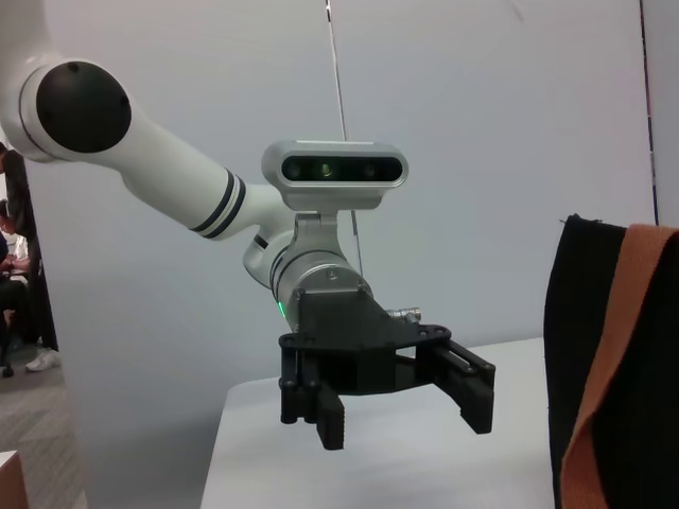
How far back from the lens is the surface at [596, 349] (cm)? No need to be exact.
32 centimetres
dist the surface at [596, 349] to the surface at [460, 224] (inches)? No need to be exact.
21 inches
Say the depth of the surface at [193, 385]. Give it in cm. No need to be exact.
84 centimetres
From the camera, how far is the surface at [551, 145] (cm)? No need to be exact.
85 centimetres
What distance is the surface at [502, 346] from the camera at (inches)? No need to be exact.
33 inches
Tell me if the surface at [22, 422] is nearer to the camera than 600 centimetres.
Yes
